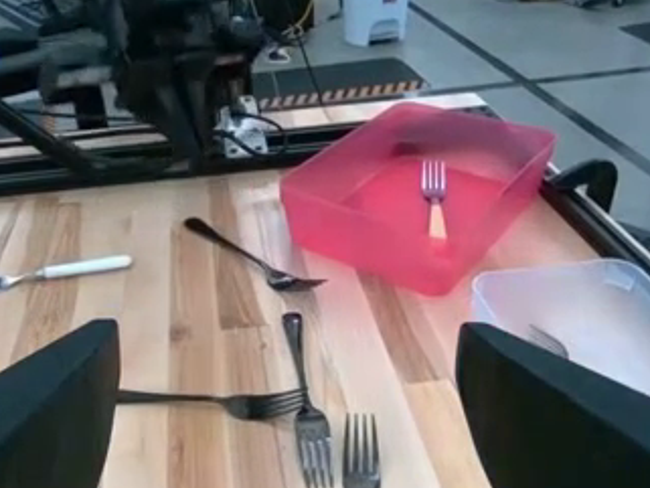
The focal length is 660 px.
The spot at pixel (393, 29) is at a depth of 379.6 cm.
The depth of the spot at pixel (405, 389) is 50.0 cm.
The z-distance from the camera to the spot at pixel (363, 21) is 373.5 cm.
